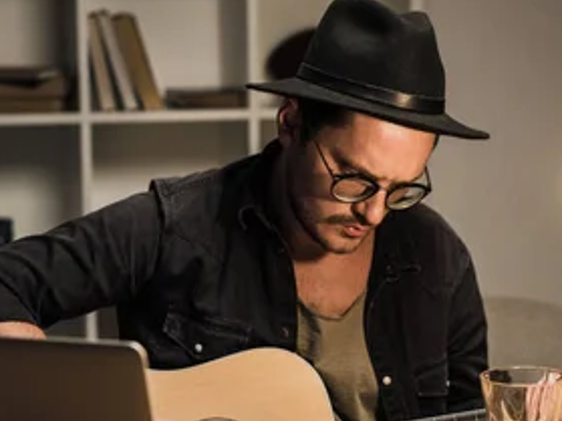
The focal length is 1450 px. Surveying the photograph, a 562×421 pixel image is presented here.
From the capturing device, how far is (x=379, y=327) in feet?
8.05

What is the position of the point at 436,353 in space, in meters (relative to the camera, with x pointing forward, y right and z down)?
(2.50, 0.27, 0.25)

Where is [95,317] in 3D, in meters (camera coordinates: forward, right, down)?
(3.75, -0.47, 0.27)

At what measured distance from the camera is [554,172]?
418 centimetres

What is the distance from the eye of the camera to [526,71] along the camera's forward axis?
13.6ft

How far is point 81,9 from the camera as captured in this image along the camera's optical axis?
12.0 feet

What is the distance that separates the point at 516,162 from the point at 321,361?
1882mm

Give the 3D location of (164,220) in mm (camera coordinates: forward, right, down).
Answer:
(2455, -196, 17)

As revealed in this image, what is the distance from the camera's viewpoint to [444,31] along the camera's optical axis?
4096 mm

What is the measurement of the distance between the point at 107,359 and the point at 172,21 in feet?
9.18

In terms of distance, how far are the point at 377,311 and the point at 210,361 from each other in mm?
296

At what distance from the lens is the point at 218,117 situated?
369 centimetres

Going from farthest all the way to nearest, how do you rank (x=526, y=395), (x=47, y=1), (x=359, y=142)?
1. (x=47, y=1)
2. (x=359, y=142)
3. (x=526, y=395)

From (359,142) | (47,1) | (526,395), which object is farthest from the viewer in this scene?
(47,1)

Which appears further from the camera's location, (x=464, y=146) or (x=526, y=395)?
(x=464, y=146)

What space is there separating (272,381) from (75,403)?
1085 millimetres

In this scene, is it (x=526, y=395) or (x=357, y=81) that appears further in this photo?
(x=357, y=81)

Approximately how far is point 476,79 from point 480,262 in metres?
0.53

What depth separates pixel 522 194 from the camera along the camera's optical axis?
4.17 meters

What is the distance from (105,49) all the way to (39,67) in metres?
0.25

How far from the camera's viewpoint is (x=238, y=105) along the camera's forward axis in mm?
3799

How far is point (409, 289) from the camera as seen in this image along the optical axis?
2493mm

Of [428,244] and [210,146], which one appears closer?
[428,244]
